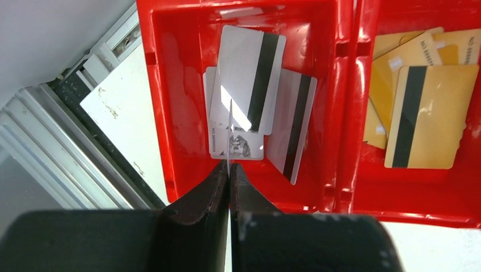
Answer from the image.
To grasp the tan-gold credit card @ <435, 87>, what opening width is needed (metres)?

around 0.055 metres

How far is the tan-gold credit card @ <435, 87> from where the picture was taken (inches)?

around 7.5 inches

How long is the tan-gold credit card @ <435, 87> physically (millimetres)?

around 85 millimetres

